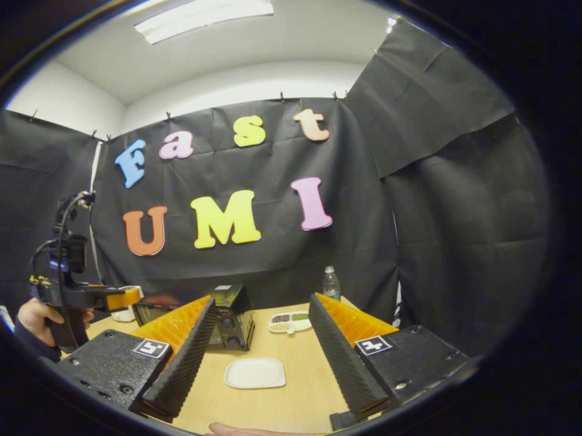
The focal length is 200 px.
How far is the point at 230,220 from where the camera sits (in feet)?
3.369

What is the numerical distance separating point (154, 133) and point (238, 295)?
4.727ft

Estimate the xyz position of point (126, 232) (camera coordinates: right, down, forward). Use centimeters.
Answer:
(-102.4, 9.9, 91.3)

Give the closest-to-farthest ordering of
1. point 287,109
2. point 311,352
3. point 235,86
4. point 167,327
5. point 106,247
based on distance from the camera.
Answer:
point 167,327 < point 311,352 < point 106,247 < point 287,109 < point 235,86

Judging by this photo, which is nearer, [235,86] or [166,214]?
[166,214]

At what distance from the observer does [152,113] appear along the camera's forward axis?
1544mm

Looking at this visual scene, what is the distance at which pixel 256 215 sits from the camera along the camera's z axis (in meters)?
1.049

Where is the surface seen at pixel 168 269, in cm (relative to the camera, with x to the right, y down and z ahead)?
(-66.9, 32.7, 90.6)

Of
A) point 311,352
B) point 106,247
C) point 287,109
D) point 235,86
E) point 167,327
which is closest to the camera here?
point 167,327

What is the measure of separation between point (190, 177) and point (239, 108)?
2.315 feet

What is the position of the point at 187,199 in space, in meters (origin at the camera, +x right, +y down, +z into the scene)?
(-0.596, -0.126, 1.021)

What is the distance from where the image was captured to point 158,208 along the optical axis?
97.7cm

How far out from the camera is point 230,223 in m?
1.023

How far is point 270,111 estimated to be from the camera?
4.030 ft

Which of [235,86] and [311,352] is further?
[235,86]

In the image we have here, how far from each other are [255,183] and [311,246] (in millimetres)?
508

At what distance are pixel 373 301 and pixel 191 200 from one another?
125.8 centimetres

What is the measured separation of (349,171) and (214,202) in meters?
0.809

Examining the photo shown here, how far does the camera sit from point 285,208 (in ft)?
3.440

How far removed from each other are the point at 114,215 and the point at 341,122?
170.6 centimetres

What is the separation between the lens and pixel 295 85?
1494 mm

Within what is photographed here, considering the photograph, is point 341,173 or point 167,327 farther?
point 341,173

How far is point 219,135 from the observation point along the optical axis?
114.1 cm
